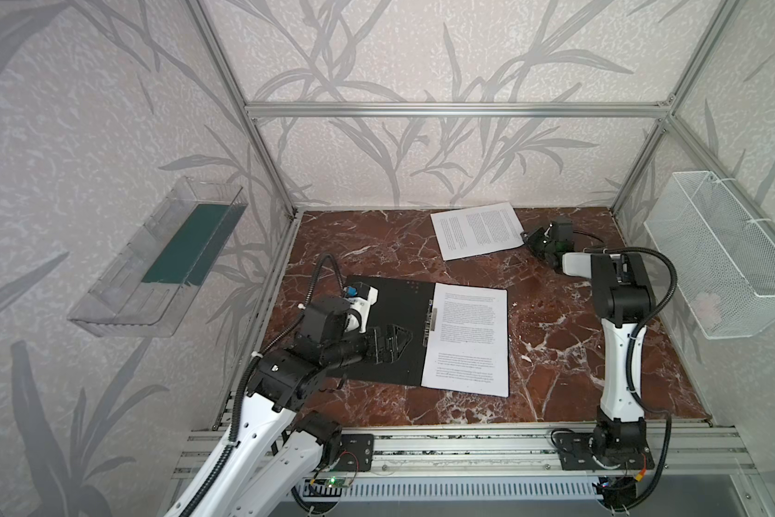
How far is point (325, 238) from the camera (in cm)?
116.0
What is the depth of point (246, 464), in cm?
42.8
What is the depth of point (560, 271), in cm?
88.0
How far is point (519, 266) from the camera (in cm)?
109.0
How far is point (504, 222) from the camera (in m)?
1.20
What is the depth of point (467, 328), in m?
0.94
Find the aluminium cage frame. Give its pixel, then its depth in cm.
(351, 436), 76.8 cm
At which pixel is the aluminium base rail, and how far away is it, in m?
(520, 451), 0.768 m
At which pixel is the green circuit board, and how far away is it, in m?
(333, 485), 0.715 m
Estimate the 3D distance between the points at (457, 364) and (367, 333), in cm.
34.3
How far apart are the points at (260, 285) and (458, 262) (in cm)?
63.5
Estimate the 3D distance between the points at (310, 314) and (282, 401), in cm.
12.3
